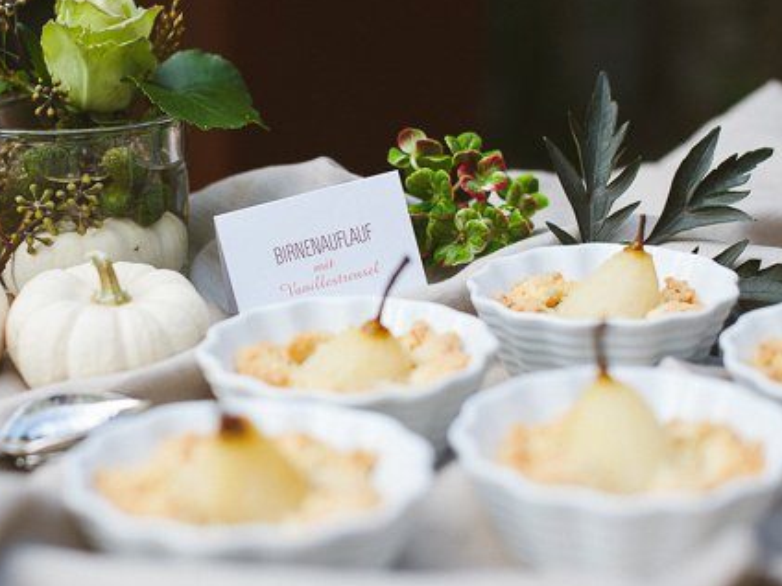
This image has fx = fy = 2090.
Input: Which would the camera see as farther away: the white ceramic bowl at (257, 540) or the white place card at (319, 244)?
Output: white place card
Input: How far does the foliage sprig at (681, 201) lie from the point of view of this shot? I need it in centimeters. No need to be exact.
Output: 91
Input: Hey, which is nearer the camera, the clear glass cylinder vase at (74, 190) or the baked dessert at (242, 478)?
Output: baked dessert
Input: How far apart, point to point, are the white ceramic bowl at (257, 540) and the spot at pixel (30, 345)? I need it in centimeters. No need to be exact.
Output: 21
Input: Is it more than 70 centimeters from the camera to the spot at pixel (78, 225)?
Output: Yes
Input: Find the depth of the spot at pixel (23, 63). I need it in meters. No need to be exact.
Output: 0.92
